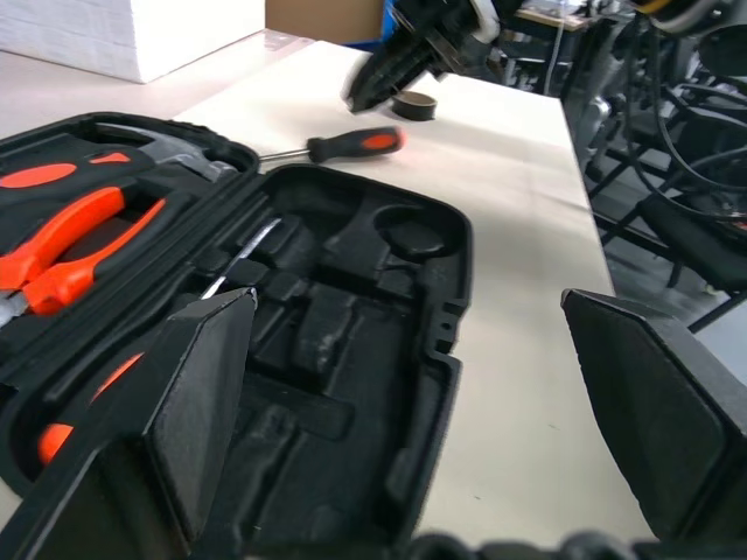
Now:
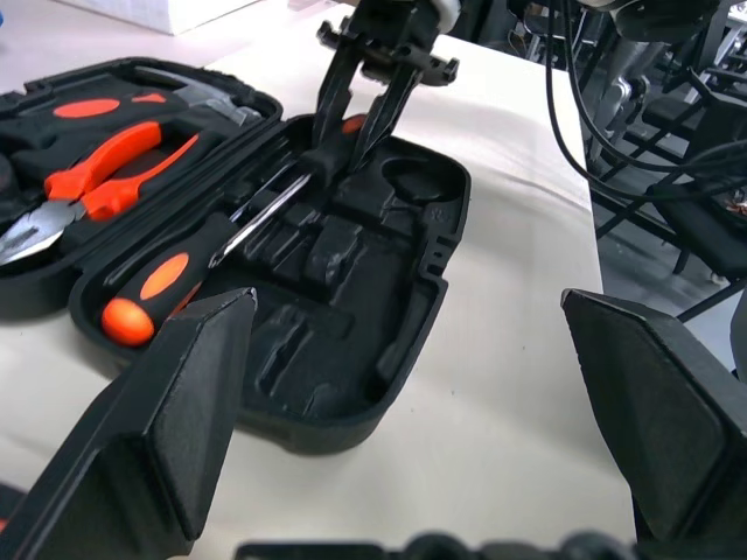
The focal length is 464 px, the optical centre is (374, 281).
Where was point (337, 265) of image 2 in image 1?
[330, 349]
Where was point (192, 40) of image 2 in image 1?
[161, 89]
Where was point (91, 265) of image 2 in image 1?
[29, 378]
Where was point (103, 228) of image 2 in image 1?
[46, 327]
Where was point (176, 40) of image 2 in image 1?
[145, 89]
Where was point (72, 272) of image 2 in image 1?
[6, 391]
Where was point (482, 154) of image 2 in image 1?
[478, 193]
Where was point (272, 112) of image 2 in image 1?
[249, 165]
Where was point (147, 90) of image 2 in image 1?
[109, 149]
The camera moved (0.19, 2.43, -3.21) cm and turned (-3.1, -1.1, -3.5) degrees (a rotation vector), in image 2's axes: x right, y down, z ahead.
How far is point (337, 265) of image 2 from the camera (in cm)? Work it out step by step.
In image 1: (330, 349)
Lens distortion: small
With the camera's turn undone = (330, 349) rotated by (3.1, 1.1, 3.5) degrees = (336, 321)
Disparity in y = 321 − 265 = 56 px
Pixels from centre = 321 − 281 = 40 px
Depth = (focal length × move down − pixels from centre × move ahead) / disparity = (464 × 2.43 − 40 × (-3.21)) / 56 = (1127.52 − (-128.4)) / 56 = 1255.92 / 56 = 22.4 cm
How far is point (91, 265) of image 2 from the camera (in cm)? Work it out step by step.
In image 1: (29, 378)
Lens distortion: small
With the camera's turn undone = (29, 378) rotated by (3.1, 1.1, 3.5) degrees = (41, 331)
Disparity in y = 331 − 265 = 66 px
Pixels from centre = 331 − 281 = 50 px
Depth = (focal length × move down − pixels from centre × move ahead) / disparity = (464 × 2.43 − 50 × (-3.21)) / 66 = (1127.52 − (-160.5)) / 66 = 1288.02 / 66 = 19.5 cm
